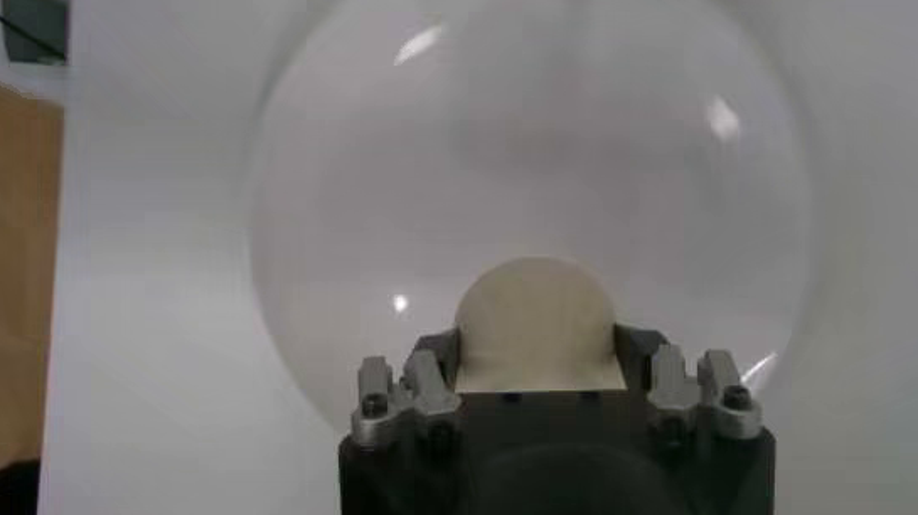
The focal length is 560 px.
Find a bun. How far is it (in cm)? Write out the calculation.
Position in the image: (534, 320)
Edge pixels: (458, 326), (614, 324)
Size in the image = √((614 - 458)² + (326 - 324)²) = 156 px
True size ≈ 6.5 cm
Depth = focal length · true size / size in the image = 560 · 6.5 / 156 = 23.3 cm
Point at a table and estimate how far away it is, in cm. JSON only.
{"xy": [152, 243], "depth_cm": 32.2}
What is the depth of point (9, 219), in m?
1.049
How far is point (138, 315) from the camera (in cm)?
32.2
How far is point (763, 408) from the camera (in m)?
0.344
